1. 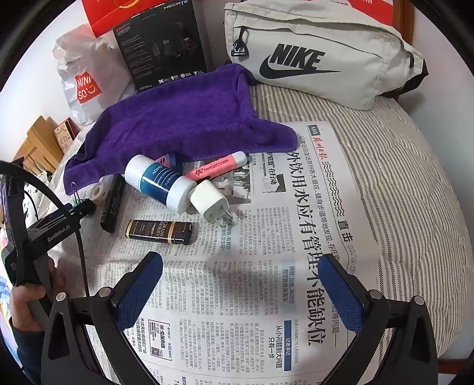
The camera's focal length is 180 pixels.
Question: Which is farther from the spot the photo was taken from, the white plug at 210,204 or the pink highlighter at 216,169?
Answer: the pink highlighter

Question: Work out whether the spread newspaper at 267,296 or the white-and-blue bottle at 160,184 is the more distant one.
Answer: the white-and-blue bottle

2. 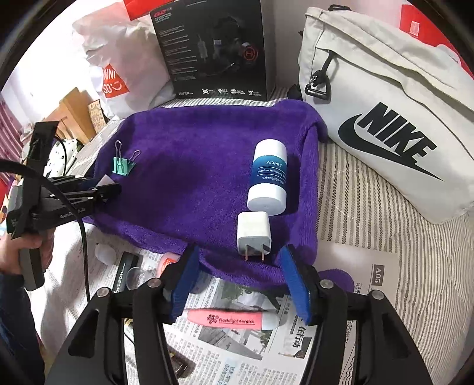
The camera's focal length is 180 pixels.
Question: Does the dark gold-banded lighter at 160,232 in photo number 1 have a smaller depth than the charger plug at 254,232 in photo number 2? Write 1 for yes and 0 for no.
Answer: 0

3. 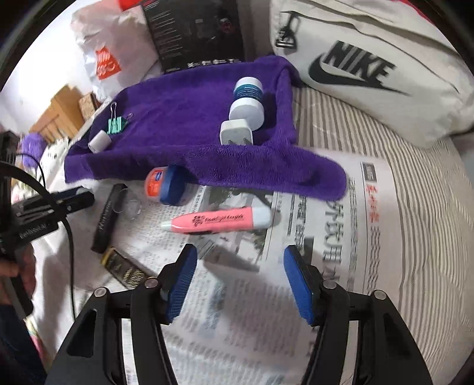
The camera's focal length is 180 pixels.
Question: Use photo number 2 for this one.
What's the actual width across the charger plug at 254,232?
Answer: 0.026 m

